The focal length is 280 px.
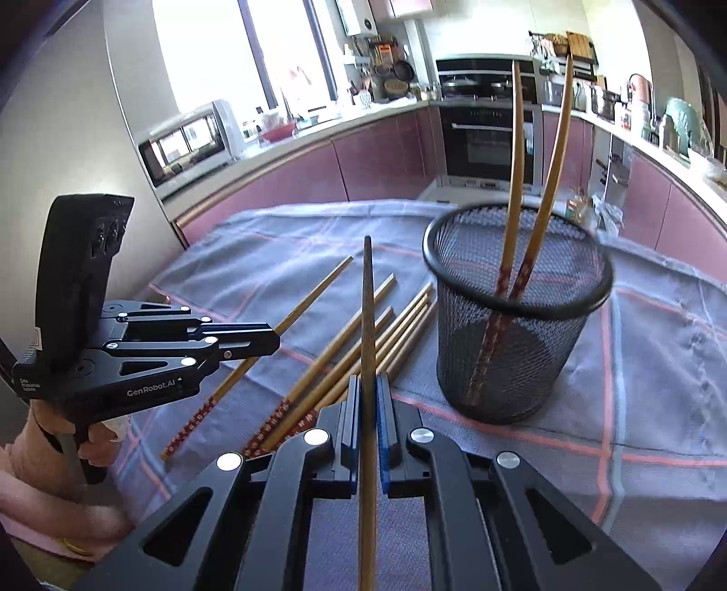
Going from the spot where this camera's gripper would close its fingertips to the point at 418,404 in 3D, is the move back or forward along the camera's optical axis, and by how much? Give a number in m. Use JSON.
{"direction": "forward", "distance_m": 0.036}

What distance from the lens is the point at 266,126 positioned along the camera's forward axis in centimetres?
117.8

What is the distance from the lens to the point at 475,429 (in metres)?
0.143

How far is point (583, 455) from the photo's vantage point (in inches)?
4.21

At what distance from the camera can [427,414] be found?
0.158 m

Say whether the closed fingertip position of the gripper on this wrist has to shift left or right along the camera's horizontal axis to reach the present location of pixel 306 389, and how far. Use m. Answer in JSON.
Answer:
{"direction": "left", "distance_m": 0.042}

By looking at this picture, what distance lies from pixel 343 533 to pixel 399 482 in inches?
3.46

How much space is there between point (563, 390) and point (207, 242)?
0.531 m

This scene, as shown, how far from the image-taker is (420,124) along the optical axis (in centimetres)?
177.7

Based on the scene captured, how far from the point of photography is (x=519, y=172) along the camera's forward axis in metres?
0.116

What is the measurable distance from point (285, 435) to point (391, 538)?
0.092 metres

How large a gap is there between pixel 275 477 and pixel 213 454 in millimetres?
142

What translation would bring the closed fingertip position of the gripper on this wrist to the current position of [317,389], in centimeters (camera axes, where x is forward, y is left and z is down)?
(5.2, 3.3, 1.4)

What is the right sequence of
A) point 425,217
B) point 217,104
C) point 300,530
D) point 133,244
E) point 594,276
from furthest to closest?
point 217,104 → point 133,244 → point 425,217 → point 594,276 → point 300,530

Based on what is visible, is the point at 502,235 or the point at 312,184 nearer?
the point at 502,235

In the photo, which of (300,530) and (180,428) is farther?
(180,428)

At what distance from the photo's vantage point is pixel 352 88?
66.64 inches

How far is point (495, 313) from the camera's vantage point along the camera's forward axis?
8.7 cm

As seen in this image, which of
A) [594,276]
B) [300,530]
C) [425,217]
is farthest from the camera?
[425,217]

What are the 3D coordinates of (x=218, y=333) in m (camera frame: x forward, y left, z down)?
(0.152, 0.088, 0.011)

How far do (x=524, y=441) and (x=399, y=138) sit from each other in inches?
72.15

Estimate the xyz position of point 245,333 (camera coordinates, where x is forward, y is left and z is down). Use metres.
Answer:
(0.163, 0.074, 0.012)

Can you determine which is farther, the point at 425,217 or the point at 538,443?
the point at 425,217

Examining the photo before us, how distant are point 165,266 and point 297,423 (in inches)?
20.72

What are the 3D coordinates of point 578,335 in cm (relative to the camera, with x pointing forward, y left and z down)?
(9.8, -9.5, 0.9)

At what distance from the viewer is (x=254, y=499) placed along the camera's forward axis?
0.211ft

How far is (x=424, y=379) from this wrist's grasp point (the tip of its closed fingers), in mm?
61
